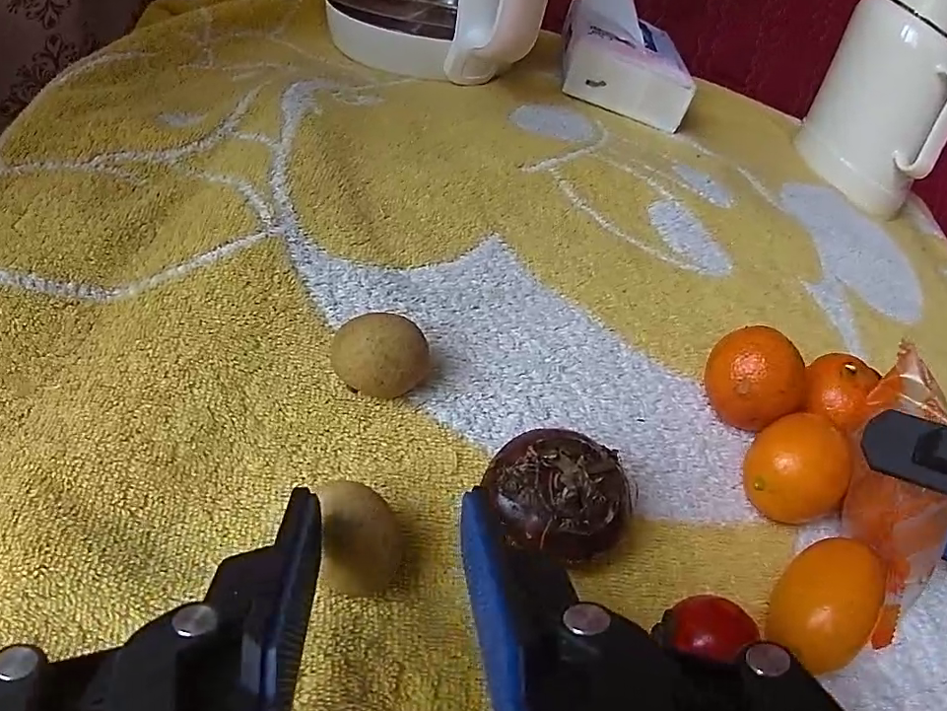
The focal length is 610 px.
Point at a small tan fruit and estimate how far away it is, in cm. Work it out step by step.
Position in the image: (376, 351)
Opposite edges: (330, 355), (429, 355)
Size in the image = 429 - 330 = 99 px
Real size ≈ 2.9 cm
Distance = focal length · real size / size in the image = 610 · 2.9 / 99 = 17.9 cm
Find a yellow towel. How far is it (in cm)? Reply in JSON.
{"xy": [87, 404], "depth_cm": 16.2}
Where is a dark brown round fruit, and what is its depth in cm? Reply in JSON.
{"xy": [557, 489], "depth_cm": 14.8}
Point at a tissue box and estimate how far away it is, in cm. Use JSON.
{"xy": [623, 66], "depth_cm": 36.3}
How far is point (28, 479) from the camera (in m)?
0.139
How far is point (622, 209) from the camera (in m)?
0.287
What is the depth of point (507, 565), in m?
0.090
